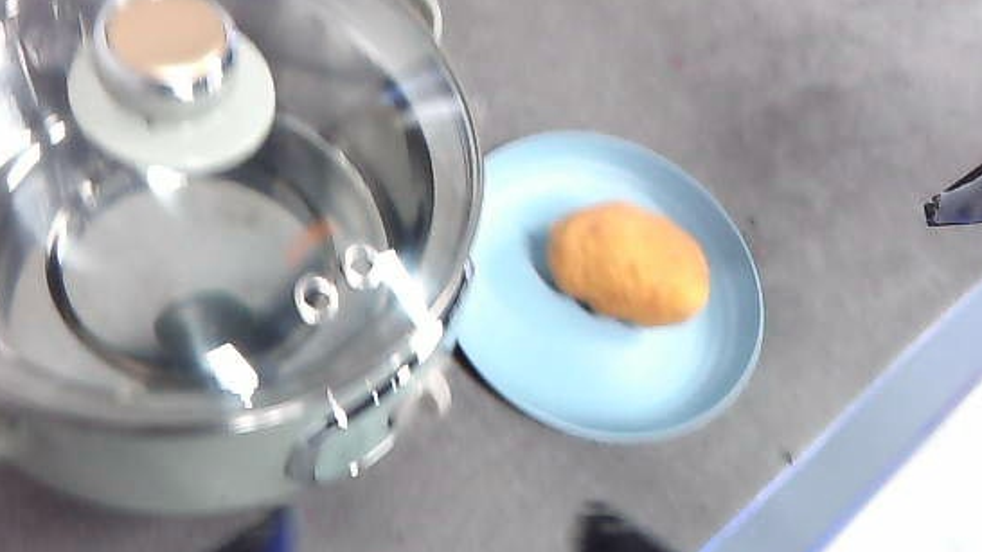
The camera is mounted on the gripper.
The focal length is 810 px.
<question>Distance from camera: which is greater, the lid or the plate? Return JSON.</question>
<answer>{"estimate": "plate"}</answer>
<question>The potato width in cm? Return JSON.</question>
<answer>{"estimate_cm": 6.1}</answer>
<question>what's the real distance the plate seen at <599, 378> to the lid seen at <164, 171>
Give it in cm. Return JSON.</question>
<answer>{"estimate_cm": 26.7}</answer>
<question>At what distance from the camera does the potato appear in cm? Return JSON.</question>
<answer>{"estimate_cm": 44.1}</answer>
